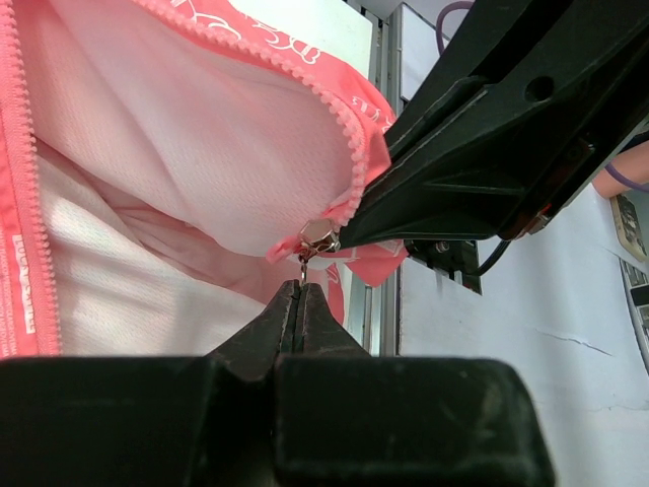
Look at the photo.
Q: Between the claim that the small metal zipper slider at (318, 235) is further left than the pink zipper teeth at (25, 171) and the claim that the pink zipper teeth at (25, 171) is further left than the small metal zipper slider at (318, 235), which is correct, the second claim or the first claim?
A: the second claim
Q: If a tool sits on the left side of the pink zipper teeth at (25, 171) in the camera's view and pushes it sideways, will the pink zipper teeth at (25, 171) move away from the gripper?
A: no
